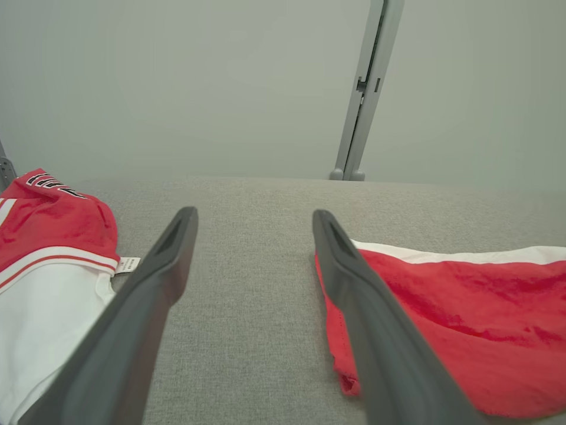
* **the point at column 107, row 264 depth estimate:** 25 cm
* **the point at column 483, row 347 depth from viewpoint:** 23 cm
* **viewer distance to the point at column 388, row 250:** 31 cm
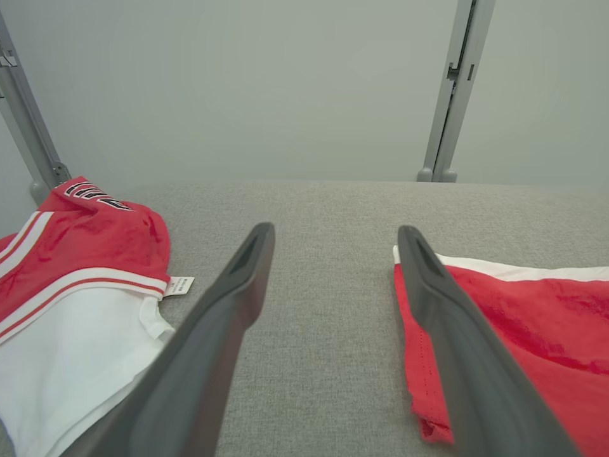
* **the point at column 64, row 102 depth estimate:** 73 cm
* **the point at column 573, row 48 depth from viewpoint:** 61 cm
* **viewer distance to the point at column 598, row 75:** 63 cm
